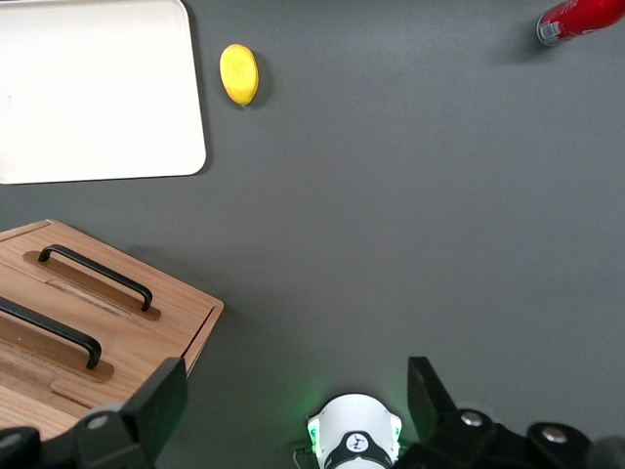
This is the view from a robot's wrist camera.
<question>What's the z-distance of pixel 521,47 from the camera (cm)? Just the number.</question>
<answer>58.2</answer>
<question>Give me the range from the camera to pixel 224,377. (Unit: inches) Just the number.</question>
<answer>29.4</answer>
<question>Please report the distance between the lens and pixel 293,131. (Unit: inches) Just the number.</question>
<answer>24.4</answer>
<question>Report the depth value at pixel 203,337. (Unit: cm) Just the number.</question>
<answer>59.0</answer>
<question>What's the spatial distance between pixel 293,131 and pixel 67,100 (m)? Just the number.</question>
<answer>0.368</answer>
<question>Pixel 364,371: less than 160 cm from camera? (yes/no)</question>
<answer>Yes.</answer>
